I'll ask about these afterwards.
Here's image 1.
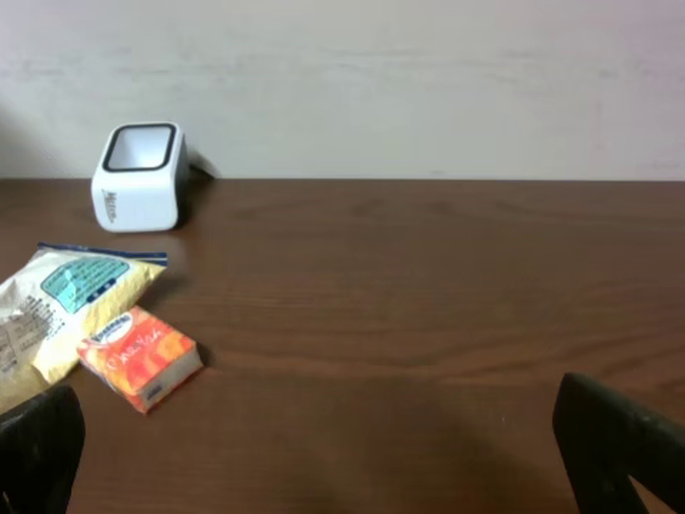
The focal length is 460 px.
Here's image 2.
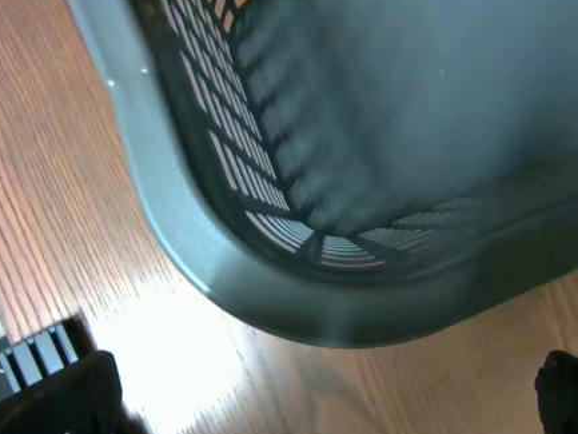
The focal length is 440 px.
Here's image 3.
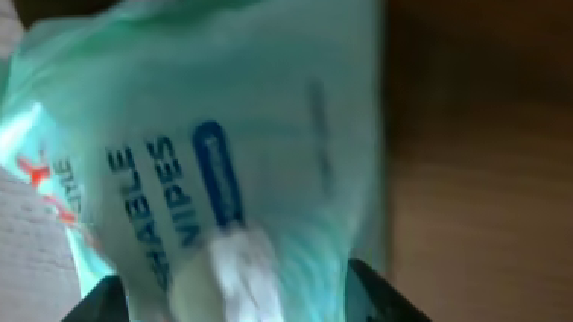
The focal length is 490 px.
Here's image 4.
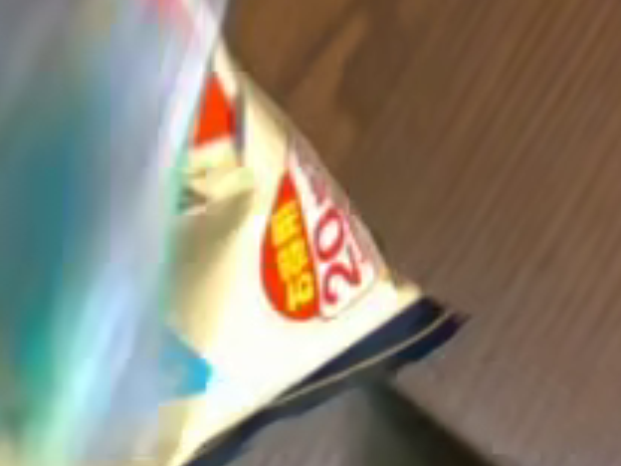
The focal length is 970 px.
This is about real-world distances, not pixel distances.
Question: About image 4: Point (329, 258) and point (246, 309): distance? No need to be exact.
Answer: 2 cm

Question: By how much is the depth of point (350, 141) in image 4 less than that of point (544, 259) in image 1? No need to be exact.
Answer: 21 cm

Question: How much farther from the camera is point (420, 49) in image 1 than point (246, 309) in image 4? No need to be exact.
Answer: 35 cm

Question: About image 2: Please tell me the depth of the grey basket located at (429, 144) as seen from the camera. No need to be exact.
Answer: 40 cm

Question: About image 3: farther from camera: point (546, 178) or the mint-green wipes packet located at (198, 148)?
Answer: point (546, 178)

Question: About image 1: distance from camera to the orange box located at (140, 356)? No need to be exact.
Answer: 29 cm

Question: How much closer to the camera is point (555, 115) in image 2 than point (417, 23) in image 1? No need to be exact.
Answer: 12 cm

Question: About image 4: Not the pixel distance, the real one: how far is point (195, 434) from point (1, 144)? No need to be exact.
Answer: 6 cm

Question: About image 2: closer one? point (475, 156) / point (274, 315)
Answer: point (274, 315)

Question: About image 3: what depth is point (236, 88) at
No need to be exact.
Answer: 9 cm

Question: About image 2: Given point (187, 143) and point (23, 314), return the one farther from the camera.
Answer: point (23, 314)

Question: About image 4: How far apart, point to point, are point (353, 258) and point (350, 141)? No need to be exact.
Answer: 6 cm

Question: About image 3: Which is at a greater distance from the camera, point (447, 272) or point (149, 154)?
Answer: point (447, 272)

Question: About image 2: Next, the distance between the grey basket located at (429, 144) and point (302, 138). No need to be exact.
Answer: 12 cm

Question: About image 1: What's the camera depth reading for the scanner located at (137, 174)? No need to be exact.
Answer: 47 cm

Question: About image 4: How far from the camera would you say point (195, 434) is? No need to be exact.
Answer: 18 cm

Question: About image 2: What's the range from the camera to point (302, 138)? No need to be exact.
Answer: 40 cm

